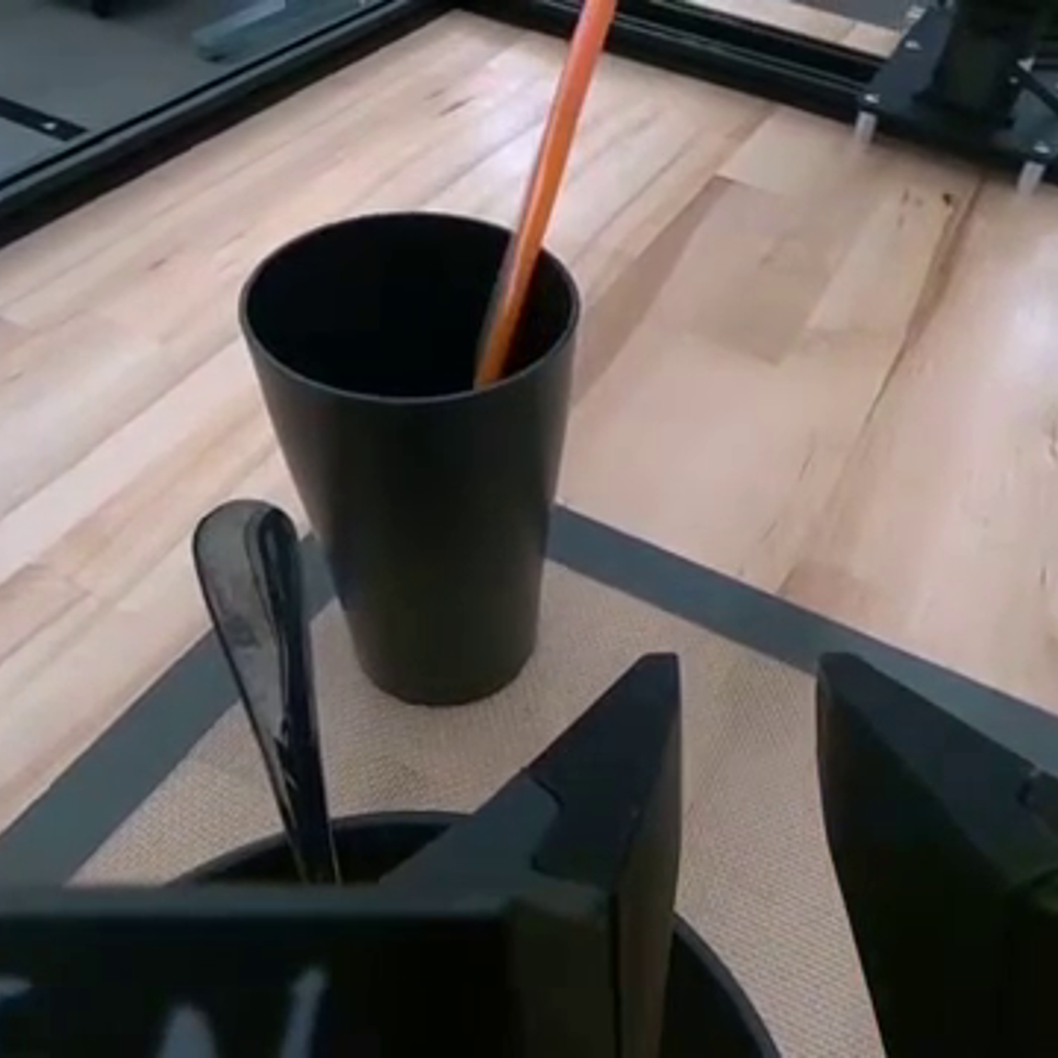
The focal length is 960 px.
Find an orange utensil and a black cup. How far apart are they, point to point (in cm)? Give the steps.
Orange utensil: at (580, 86), depth ~ 22.5 cm
Black cup: at (421, 454), depth ~ 21.1 cm
Difference across the image ~ 9.5 cm
Depth difference = 22.5 - 21.1 = 1.4 cm
Straight-line distance = sqrt(difference across the image**2 + depth difference**2) = sqrt(9.5**2 + 1.4**2) = 9.6 cm
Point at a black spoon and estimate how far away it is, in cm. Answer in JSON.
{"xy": [245, 545], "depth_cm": 19.1}
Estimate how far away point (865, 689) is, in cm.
9.3
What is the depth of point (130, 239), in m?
0.451
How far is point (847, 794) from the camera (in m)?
0.091
